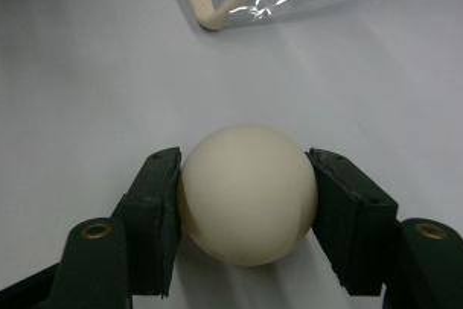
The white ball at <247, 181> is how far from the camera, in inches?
2.7 in
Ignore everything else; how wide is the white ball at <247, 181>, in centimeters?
3.2 cm
